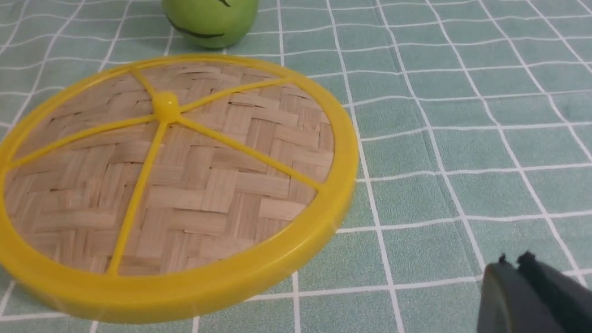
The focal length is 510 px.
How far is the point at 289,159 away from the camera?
29.8cm

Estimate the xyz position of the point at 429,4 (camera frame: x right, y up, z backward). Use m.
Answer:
(0.131, 0.159, -0.503)

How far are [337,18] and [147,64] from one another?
187mm

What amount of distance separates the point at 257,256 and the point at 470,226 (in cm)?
12.3

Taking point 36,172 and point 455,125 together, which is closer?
point 36,172

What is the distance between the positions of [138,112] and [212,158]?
0.218 feet

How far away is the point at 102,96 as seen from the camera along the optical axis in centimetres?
35.3

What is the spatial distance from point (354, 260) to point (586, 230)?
0.432 ft

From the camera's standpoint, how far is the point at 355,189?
12.35 inches

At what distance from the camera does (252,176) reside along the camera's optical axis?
0.29 meters

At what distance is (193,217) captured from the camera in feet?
0.87

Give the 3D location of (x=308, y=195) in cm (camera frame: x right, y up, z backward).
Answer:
(0.7, -1.6, -28.1)

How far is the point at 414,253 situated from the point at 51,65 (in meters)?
0.34

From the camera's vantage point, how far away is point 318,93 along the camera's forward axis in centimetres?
36.4

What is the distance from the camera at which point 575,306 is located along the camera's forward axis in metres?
0.09

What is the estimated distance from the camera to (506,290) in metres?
0.09

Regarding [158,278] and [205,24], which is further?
[205,24]

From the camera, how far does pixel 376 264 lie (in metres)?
0.27

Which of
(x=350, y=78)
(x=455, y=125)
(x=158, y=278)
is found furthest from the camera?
(x=350, y=78)

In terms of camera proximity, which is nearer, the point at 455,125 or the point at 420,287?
the point at 420,287

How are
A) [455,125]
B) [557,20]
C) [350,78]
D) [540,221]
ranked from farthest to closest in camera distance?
[557,20]
[350,78]
[455,125]
[540,221]

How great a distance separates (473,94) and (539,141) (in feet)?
0.21

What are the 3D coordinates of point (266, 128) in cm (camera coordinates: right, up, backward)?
(-1.8, 2.3, -31.6)
